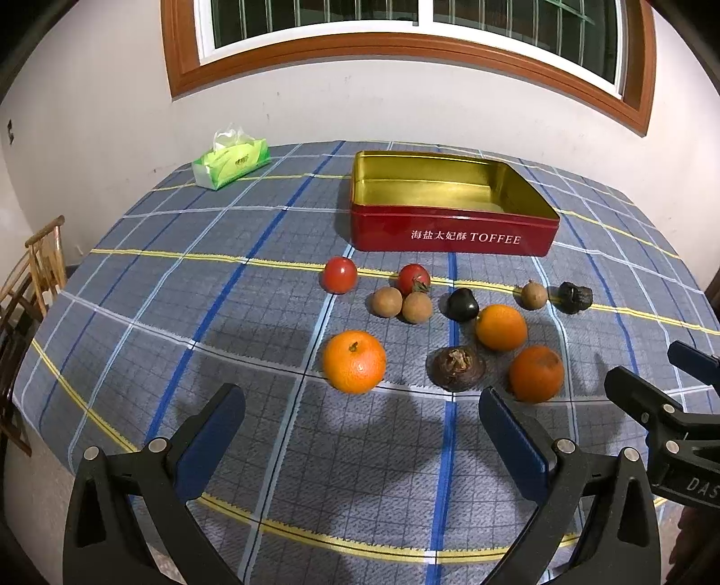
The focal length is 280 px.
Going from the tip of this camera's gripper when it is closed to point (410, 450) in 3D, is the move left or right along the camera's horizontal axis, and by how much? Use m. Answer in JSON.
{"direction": "right", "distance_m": 0.030}

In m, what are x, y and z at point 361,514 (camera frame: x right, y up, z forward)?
(0.000, -0.120, 0.125)

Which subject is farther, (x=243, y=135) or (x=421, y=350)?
(x=243, y=135)

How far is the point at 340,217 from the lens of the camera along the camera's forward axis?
0.32 meters

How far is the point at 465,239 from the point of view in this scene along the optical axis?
25.8cm

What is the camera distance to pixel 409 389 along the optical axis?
0.18 metres

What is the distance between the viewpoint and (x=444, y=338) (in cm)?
20.4

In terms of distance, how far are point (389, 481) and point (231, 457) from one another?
10.2 centimetres

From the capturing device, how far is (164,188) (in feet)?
1.55

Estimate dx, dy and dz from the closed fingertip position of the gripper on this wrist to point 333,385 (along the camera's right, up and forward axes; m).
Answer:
(-0.018, -0.017, 0.039)

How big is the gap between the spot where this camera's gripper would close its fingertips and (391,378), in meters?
0.06

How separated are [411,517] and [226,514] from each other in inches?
4.44

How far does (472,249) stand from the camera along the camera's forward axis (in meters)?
0.27

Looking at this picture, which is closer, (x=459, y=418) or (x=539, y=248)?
(x=459, y=418)

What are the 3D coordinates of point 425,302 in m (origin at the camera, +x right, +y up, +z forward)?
(0.048, 0.001, 0.204)

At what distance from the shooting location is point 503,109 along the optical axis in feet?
1.73

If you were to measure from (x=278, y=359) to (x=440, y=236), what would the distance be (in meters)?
0.19

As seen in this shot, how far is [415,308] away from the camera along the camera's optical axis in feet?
0.66

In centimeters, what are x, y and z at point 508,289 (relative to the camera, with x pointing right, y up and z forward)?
(13.8, 1.4, 23.4)

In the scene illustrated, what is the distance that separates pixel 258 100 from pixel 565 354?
33.85 inches

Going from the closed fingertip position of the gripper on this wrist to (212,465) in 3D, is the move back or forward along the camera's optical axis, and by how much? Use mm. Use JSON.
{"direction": "back", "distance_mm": 60}

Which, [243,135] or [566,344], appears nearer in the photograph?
[566,344]

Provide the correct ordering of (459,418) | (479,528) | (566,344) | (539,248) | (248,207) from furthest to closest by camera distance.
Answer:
(248,207), (539,248), (566,344), (459,418), (479,528)

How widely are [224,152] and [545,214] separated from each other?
506mm

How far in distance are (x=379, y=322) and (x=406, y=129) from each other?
0.63 meters

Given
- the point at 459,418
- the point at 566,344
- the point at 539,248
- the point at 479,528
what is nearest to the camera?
the point at 479,528

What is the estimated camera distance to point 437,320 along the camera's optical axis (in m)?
0.22
